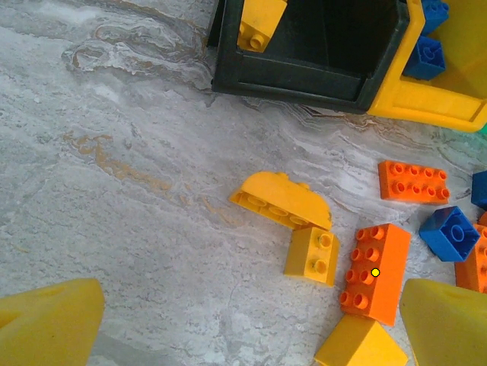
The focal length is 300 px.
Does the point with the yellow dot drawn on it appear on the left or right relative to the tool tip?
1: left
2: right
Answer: 2
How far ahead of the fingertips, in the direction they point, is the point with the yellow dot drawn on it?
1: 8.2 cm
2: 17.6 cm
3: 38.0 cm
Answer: 1
